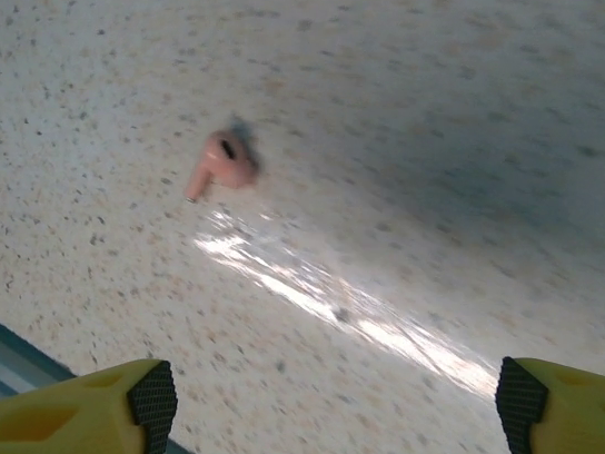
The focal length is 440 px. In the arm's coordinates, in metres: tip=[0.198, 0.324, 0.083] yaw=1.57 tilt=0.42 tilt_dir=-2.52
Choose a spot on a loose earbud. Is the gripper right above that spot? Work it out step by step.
Loose earbud: pixel (224, 163)
Spot straight below the gripper: (382, 289)
Error right in the image ≈ -0.055 m
Error up in the image ≈ 0.048 m
Image right, in the arm's axes = (cos(yaw), sin(yaw)) = (cos(1.57), sin(1.57)) = (0.001, 1.000)
Image up, in the arm's axes = (-sin(yaw), cos(yaw)) = (-1.000, 0.001)
Move = error right × image right + error up × image up = -0.055 × (0.001, 1.000) + 0.048 × (-1.000, 0.001) = (-0.048, -0.055) m
Goal = tip + move = (0.198, 0.324) + (-0.048, -0.055) = (0.150, 0.269) m
Distance to move = √((-0.048)² + (-0.055)²) = 0.073 m
Lined up (within 0.02 m)? 0.073 ≥ 0.02, so no
